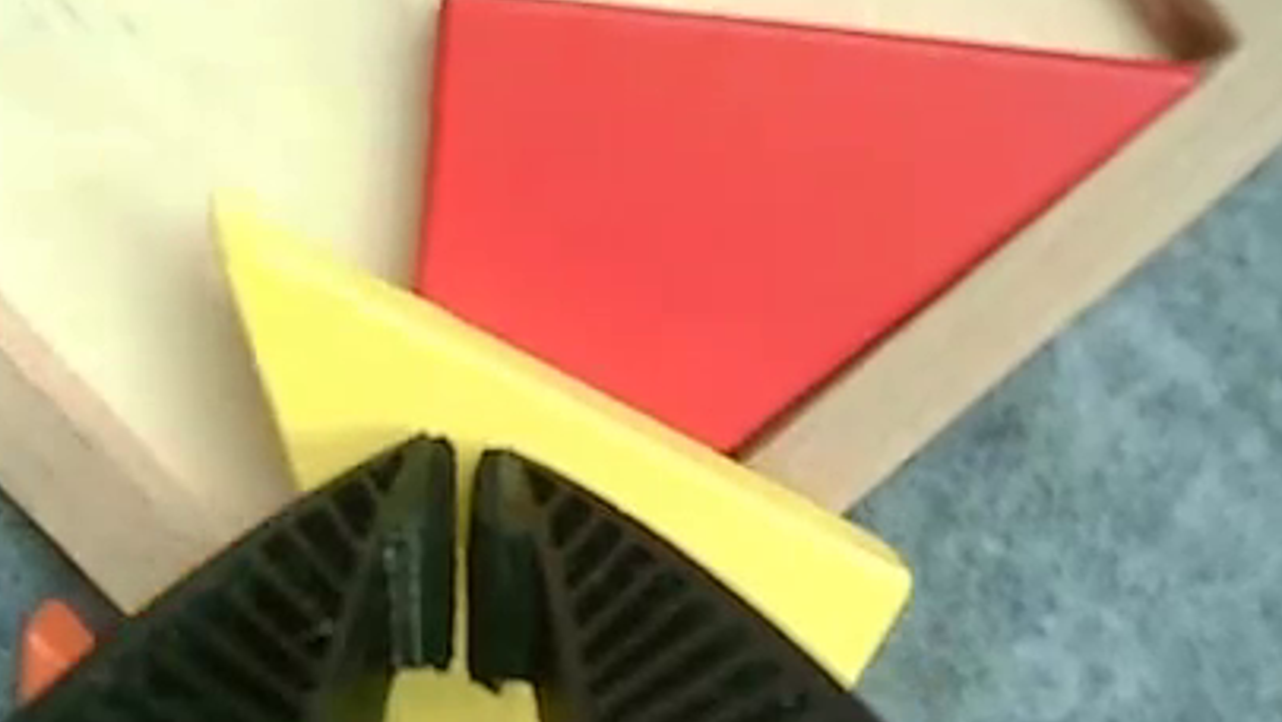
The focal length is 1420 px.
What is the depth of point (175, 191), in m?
0.134
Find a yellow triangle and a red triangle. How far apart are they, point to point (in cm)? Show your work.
Yellow triangle: pixel (365, 368), depth ≈ 12.1 cm
Red triangle: pixel (688, 210), depth ≈ 12.8 cm
Difference across the image ≈ 3.1 cm
Depth difference = 12.8 - 12.1 = 0.7 cm
Distance = √(difference across the image² + depth difference²) = √(3.1² + 0.7²) = 3.2 cm
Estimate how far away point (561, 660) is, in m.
0.097
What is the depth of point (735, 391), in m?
0.130
